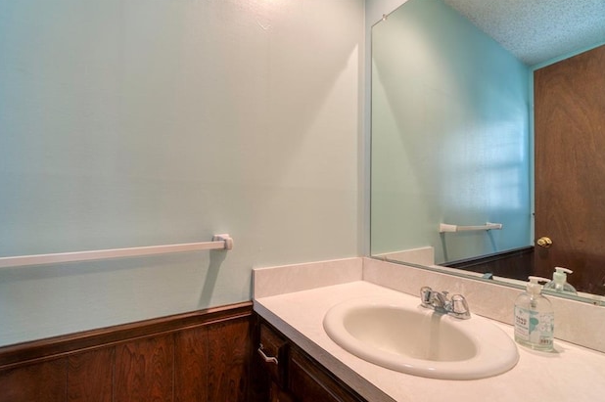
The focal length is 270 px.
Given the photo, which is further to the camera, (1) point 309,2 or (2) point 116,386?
(1) point 309,2

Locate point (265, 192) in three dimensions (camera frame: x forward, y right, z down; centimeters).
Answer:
(105, -14, -3)

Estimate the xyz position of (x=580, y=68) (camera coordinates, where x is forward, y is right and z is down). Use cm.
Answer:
(83, 85, -40)

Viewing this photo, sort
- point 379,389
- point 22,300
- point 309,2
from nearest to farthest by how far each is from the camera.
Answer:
point 379,389
point 22,300
point 309,2

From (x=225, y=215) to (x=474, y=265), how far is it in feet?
3.04

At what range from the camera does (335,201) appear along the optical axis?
1.24 meters

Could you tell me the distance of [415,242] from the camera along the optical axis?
48.1 inches

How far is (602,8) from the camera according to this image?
79 cm

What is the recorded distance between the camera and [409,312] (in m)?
0.93

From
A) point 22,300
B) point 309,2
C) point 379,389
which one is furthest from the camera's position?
point 309,2

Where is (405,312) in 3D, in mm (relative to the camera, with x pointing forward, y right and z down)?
(938, 357, 387)

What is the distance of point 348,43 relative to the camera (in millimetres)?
1299

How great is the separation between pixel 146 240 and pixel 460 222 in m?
1.20

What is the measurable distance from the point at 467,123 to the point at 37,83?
4.82 ft

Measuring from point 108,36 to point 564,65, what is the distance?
4.60ft

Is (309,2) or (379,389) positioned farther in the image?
(309,2)

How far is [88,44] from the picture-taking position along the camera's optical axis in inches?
30.5

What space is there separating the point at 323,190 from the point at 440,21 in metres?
0.93

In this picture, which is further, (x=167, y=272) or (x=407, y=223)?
(x=407, y=223)

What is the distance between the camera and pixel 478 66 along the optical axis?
3.84ft

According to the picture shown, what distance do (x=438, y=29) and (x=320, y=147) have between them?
2.53 feet

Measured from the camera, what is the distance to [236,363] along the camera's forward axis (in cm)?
98

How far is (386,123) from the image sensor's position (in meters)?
1.34
